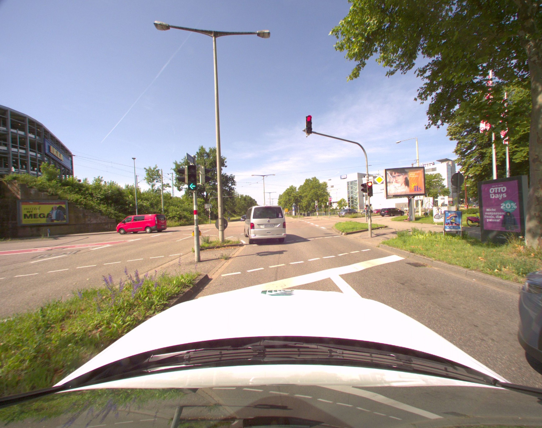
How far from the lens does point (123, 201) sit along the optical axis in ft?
101

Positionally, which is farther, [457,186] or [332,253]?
[457,186]

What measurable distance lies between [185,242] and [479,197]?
14.5m

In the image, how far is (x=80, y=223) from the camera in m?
25.5

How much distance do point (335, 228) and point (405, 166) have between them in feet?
33.7

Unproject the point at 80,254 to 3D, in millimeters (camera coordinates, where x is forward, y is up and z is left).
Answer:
(10012, -2045, 9583)

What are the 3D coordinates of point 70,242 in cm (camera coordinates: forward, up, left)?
(1576, -229, 1588)

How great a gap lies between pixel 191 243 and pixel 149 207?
87.4 feet

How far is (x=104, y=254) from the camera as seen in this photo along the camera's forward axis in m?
9.72

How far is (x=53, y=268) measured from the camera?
7.10m

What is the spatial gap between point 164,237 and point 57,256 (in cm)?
662

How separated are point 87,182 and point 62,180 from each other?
3390 millimetres

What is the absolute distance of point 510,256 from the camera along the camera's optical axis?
517 centimetres

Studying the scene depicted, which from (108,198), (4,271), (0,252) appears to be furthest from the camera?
(108,198)

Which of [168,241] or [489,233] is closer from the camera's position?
[489,233]

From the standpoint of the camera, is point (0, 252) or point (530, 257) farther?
point (0, 252)

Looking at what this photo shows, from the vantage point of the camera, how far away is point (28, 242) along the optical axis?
17.0 m

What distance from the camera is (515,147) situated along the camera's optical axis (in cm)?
3118

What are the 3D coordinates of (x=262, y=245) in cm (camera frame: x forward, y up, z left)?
(970, -156, 61)

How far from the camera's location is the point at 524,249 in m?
5.07

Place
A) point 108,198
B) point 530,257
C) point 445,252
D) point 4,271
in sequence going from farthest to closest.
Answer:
point 108,198
point 4,271
point 445,252
point 530,257

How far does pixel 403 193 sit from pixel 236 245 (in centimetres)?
1811

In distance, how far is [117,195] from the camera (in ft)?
103
